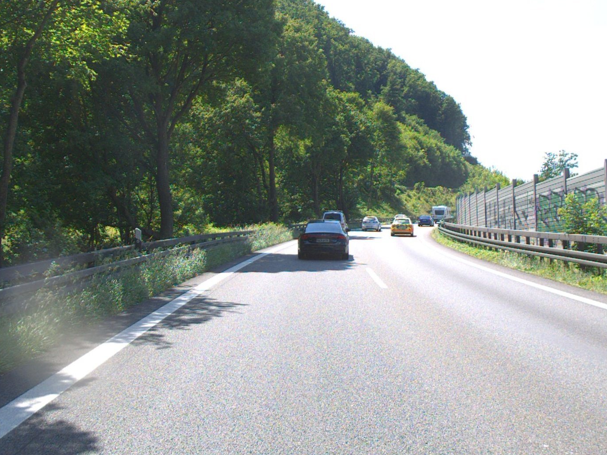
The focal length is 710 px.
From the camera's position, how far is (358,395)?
242 inches

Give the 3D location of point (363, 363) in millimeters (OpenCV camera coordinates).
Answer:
(636, 1368, 7530)

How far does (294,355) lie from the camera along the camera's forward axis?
800 cm

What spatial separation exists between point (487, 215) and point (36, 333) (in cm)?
3554

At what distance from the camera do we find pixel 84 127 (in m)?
27.4

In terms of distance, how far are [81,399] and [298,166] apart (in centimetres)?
7221

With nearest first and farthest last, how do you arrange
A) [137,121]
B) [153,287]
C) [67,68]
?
[153,287]
[67,68]
[137,121]

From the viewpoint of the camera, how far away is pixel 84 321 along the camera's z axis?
9.40m

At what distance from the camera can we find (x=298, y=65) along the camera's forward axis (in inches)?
2215

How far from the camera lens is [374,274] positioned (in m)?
19.8

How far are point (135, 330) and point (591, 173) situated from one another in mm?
17947

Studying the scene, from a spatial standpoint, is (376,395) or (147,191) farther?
(147,191)

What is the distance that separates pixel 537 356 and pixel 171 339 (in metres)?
4.38

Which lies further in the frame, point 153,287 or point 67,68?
point 67,68

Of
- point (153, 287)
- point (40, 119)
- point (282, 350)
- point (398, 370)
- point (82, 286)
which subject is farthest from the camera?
point (40, 119)

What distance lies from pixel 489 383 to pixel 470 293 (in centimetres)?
881

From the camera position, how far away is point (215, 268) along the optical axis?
2110 cm

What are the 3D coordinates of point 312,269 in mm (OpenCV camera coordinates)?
(282, 1198, 21486)

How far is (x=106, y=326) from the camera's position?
1005 centimetres

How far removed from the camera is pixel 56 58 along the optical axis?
73.9 ft

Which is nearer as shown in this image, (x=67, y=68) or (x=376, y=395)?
(x=376, y=395)

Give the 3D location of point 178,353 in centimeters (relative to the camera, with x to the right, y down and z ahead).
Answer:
(-139, 135, 800)

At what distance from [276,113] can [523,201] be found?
2470cm
